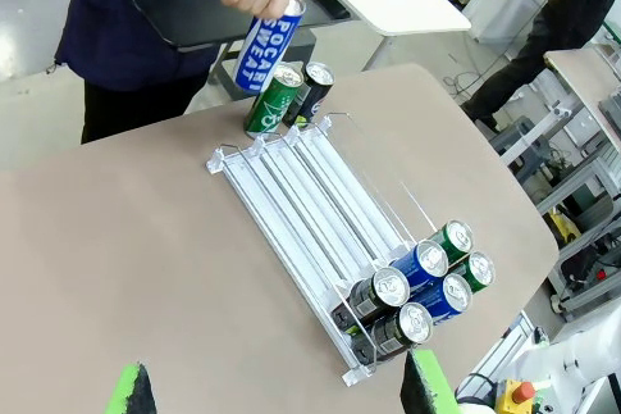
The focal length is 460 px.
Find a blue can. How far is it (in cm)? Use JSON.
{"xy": [424, 264], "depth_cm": 54.9}
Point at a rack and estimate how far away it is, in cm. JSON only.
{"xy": [333, 232], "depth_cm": 69.8}
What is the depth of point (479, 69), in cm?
295.2
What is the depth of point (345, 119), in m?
0.840
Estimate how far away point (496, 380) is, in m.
0.873
